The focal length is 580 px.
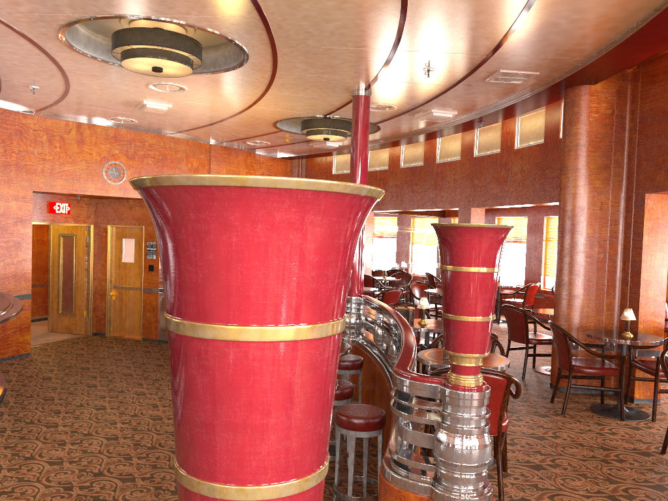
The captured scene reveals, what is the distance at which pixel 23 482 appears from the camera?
4.39m

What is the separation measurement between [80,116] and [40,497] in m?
6.21

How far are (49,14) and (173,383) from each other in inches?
185

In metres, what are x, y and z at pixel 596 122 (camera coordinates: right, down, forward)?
(2.66, -1.38, 5.87)

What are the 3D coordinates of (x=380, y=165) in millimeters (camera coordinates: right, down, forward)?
(911, -1820, 11302)

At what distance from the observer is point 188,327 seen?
0.80m

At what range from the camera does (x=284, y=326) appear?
0.79m

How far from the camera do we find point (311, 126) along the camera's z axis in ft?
28.2

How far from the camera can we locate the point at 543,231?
11337mm

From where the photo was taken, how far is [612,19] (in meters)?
4.25

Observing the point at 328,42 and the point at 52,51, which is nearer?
the point at 328,42

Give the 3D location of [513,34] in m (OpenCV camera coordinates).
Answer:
(1.44, -1.79, 4.63)

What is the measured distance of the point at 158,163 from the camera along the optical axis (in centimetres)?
979

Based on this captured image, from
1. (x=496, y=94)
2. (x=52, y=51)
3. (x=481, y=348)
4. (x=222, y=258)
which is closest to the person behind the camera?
(x=222, y=258)

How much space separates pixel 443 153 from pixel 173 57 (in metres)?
5.76

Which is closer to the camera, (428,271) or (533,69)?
(533,69)

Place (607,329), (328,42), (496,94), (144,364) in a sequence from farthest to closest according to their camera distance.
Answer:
1. (144,364)
2. (496,94)
3. (607,329)
4. (328,42)

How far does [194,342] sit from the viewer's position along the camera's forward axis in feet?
2.63

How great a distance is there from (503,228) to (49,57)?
5042mm

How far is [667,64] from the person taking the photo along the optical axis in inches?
209

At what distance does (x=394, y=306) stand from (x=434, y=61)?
103 inches

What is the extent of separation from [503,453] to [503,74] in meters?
3.69
